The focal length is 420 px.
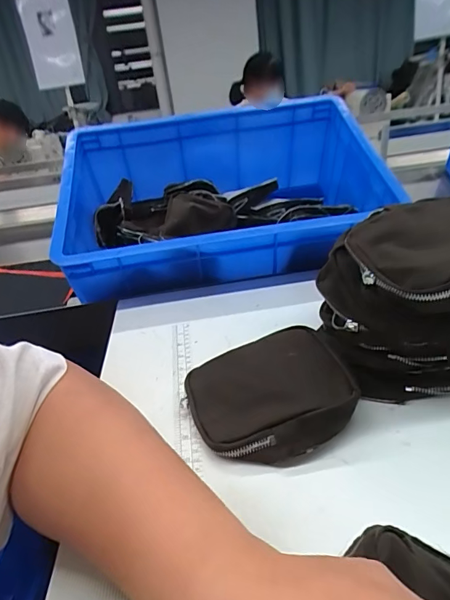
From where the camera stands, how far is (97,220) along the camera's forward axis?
73.3 cm

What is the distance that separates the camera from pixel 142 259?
0.591 meters

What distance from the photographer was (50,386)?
0.294 meters

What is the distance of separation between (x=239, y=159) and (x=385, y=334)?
2.063 ft

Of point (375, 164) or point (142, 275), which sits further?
point (375, 164)

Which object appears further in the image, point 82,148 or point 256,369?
point 82,148

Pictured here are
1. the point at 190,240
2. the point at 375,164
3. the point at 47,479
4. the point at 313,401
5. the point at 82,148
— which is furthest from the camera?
the point at 82,148

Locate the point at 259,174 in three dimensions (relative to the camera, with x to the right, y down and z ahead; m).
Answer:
(0.076, -0.276, 0.914)

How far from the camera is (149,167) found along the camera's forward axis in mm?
895

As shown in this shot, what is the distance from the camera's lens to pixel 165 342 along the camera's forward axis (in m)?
0.511

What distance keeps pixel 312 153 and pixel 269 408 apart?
2.071 ft

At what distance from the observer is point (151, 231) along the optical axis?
0.681m

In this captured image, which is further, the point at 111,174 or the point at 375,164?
the point at 111,174

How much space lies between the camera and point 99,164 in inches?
31.12

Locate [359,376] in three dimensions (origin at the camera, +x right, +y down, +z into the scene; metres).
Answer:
(0.122, 0.069, 0.379)

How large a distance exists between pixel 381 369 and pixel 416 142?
34.55 inches

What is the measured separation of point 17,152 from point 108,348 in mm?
1755

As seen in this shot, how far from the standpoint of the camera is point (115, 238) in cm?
71.7

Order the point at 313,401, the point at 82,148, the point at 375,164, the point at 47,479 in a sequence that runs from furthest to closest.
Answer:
1. the point at 82,148
2. the point at 375,164
3. the point at 313,401
4. the point at 47,479

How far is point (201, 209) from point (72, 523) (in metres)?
0.495

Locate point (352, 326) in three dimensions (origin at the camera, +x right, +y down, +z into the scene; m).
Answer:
(0.115, 0.023, 0.374)

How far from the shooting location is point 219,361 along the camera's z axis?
15.60 inches

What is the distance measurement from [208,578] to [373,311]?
23.7 cm
